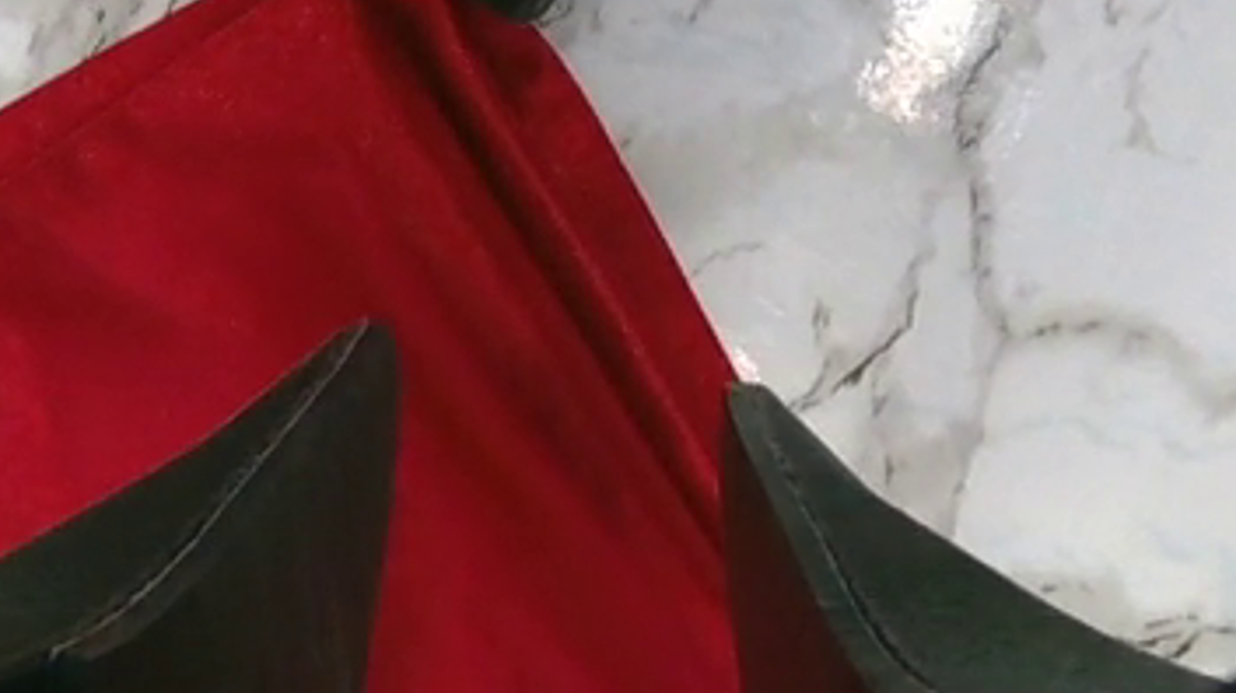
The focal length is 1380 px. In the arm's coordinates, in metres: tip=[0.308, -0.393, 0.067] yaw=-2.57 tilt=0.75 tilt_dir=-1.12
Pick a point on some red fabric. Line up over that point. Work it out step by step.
Red fabric: pixel (323, 148)
Where the gripper would land: (522, 336)
Gap right in the image ≈ -0.027 m
Gap up in the image ≈ 0.027 m
Image right, in the arm's axes = (cos(yaw), sin(yaw)) = (cos(-2.57), sin(-2.57)) = (-0.841, -0.541)
Image up, in the arm's axes = (-sin(yaw), cos(yaw)) = (0.541, -0.841)
Move = gap right × image right + gap up × image up = -0.027 × (-0.841, -0.541) + 0.027 × (0.541, -0.841) = (0.037, -0.008) m
Target = tip + move = (0.308, -0.393) + (0.037, -0.008) = (0.345, -0.401) m
Length of the move = √(0.037² + (-0.008)²) = 0.038 m
Lined up before moving (within 0.02 m)? 0.038 ≥ 0.02, so no
